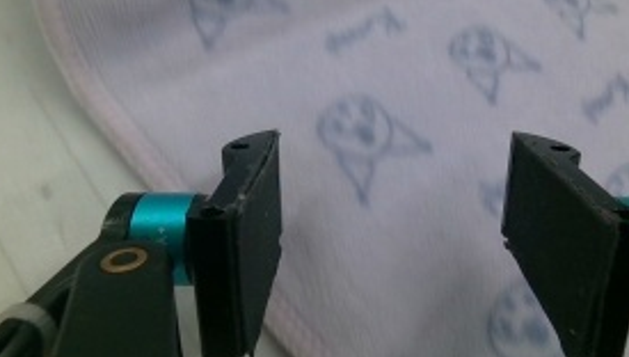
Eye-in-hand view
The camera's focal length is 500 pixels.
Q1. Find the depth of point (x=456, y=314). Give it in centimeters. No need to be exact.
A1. 10 cm

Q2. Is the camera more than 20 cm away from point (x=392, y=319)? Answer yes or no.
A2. No

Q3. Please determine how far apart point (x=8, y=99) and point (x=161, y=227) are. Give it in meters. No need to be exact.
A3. 0.07 m

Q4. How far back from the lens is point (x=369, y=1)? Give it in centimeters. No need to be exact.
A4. 15 cm

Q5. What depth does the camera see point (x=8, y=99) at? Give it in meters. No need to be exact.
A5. 0.12 m

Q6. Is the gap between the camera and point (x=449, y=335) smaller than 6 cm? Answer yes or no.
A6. No

